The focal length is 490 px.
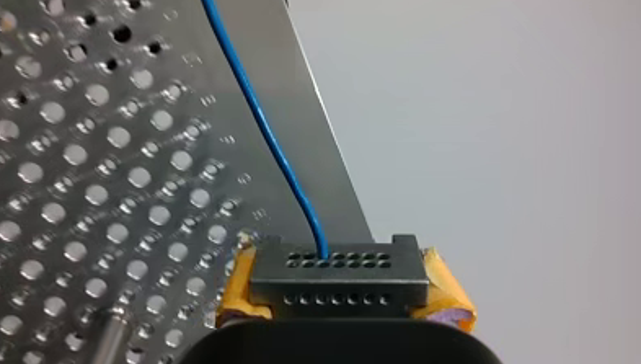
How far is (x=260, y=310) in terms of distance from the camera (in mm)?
116

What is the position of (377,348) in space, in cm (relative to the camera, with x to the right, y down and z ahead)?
(0.9, 2.6, 7.7)

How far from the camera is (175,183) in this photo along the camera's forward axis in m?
0.232

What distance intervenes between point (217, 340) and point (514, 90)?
27.4cm

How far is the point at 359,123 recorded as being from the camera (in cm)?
27.9

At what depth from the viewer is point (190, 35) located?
22.3cm

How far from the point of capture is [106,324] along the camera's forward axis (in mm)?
223

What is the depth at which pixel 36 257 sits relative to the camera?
0.224 m

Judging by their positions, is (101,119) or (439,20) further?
(439,20)

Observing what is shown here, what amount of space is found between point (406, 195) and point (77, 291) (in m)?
0.182

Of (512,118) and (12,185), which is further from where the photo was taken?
(512,118)

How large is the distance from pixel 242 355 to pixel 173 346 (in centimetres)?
18.8

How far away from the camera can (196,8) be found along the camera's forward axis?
222mm

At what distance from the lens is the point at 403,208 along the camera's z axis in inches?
11.59

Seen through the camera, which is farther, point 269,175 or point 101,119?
point 269,175

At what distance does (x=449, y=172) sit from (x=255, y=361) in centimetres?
24.3

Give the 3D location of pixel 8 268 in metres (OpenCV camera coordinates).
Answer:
(-0.139, 0.039, 0.222)

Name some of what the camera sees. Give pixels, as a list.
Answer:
- blue cable (263, 128)
